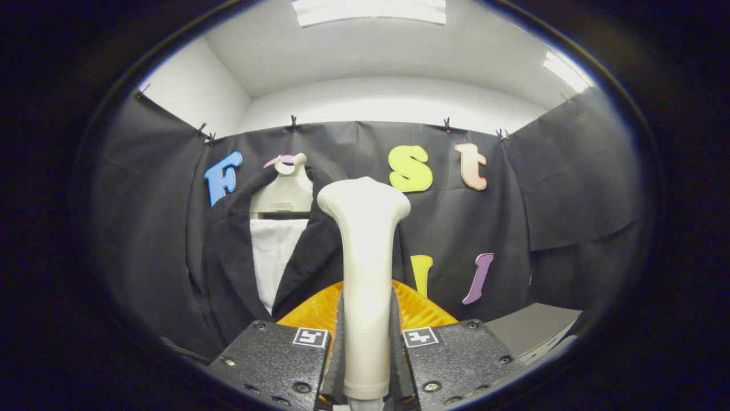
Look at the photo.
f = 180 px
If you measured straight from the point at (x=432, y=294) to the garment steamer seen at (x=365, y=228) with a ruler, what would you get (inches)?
27.2 inches

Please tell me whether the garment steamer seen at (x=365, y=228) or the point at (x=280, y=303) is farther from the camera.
It's the point at (x=280, y=303).

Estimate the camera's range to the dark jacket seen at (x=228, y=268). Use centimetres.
That's 21.5 centimetres.

